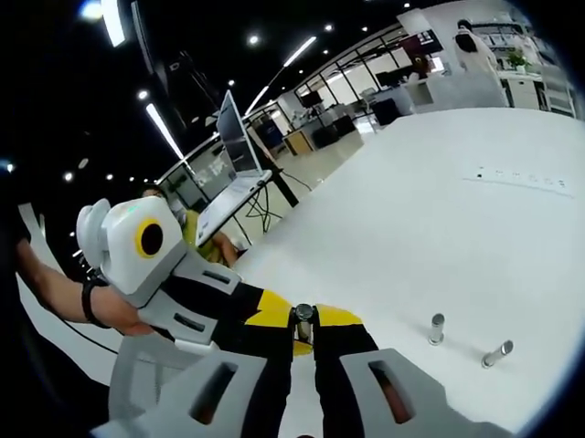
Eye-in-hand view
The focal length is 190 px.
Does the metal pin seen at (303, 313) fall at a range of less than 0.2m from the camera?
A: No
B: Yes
B

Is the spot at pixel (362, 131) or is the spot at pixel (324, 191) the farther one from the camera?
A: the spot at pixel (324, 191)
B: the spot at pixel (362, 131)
B

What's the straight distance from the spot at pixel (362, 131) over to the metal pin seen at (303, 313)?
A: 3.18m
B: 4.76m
B

